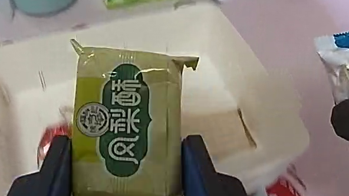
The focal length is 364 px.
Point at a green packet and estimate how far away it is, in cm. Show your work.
Location: (127, 133)
Edge pixels: (72, 125), (180, 137)
Size in pixels = √((180 − 72)² + (137 − 125)²) = 109 px
True size ≈ 3.6 cm
Depth = focal length × true size ÷ size in pixels = 364 × 3.6 ÷ 109 = 12.0 cm
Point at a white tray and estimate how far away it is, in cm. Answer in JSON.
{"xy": [277, 104], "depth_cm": 36.8}
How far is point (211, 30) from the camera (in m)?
0.487
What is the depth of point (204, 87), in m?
0.482
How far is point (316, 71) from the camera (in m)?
0.498
